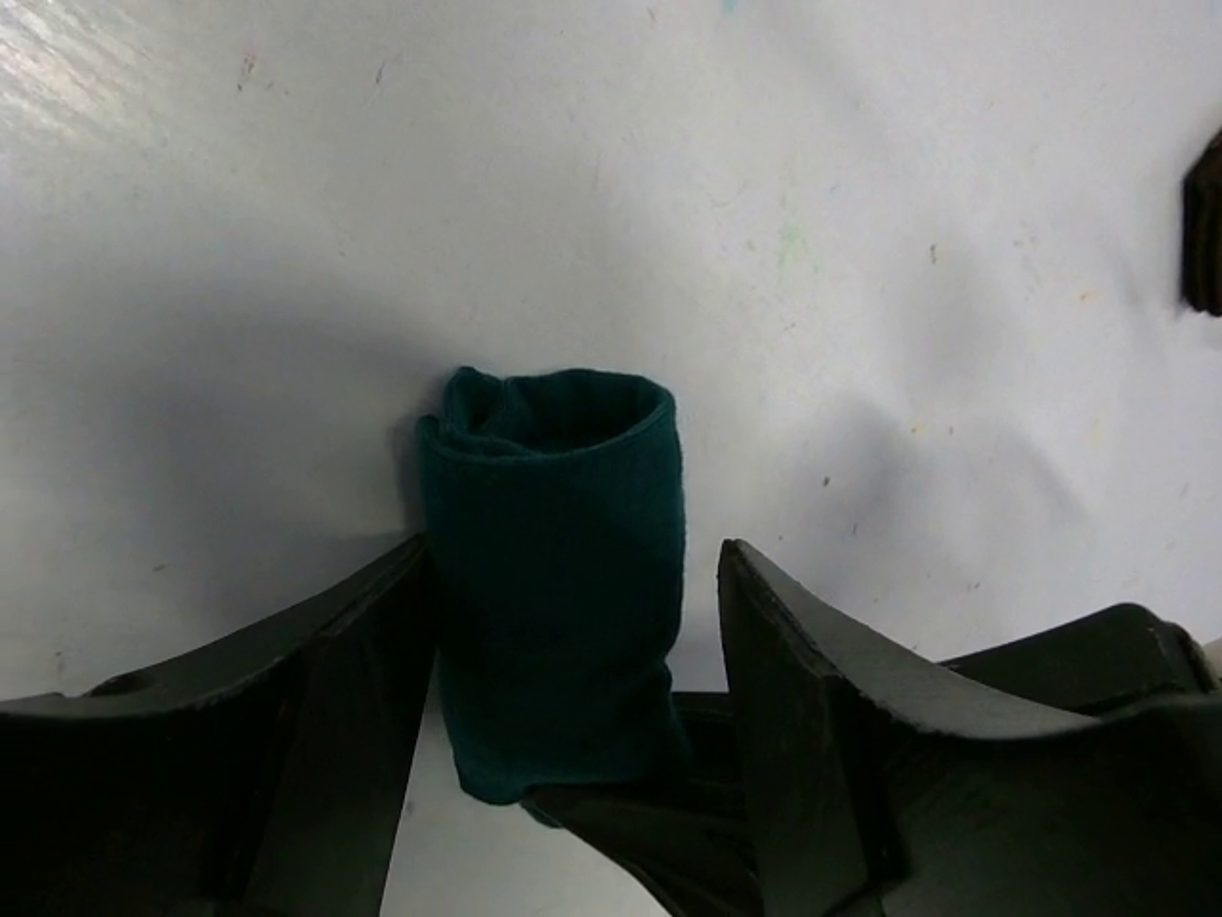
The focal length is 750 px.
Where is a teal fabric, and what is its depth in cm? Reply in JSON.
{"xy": [548, 472], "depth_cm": 12.2}
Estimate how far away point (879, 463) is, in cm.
23.7
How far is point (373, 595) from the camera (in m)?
0.11
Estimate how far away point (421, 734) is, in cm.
16.3
